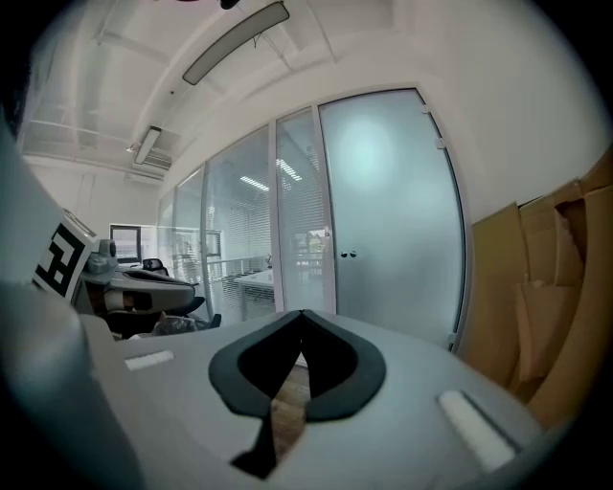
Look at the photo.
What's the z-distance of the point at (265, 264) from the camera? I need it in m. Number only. 1.132
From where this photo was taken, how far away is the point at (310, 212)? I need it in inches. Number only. 38.8
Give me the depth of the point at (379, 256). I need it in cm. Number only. 82.6
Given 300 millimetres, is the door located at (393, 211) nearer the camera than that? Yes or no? no
